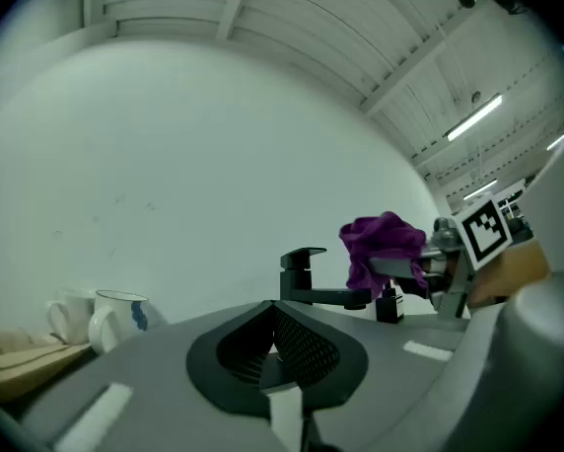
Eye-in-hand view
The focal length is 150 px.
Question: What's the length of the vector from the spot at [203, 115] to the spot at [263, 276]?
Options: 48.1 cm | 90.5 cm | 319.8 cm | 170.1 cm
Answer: 48.1 cm

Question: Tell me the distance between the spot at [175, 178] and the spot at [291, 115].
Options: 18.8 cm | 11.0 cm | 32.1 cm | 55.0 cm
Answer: 55.0 cm

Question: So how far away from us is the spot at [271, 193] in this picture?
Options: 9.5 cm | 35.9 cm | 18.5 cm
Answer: 35.9 cm

